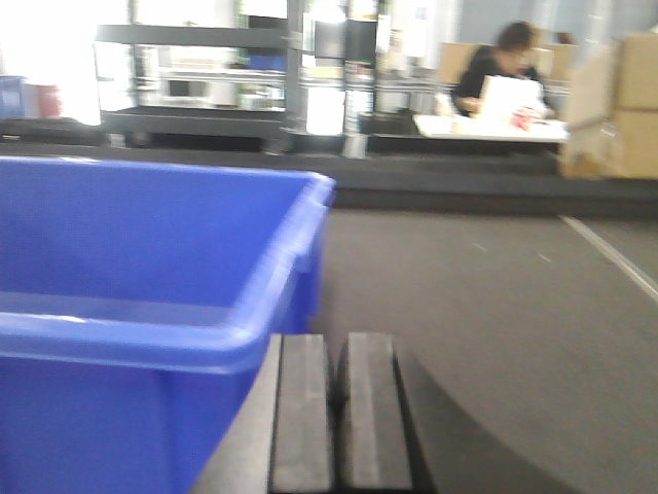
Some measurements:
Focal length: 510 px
> Is the camera closer to the spot at (361, 420) than to the spot at (576, 81)?
yes
> Is the camera closer to the spot at (341, 288) than to the spot at (520, 401)?
no
> Is the camera closer to the spot at (112, 382) than to the spot at (503, 312)?
yes
> How far is the spot at (121, 197) from me, looking through this camera (cm)?
56.5 centimetres
> How far is the spot at (112, 382) away from the spot at (341, 288) (cm)?
43.9 centimetres
> What is the Euclidean distance between the spot at (503, 312) and the spot at (576, 81) (cm)?
74.3 centimetres
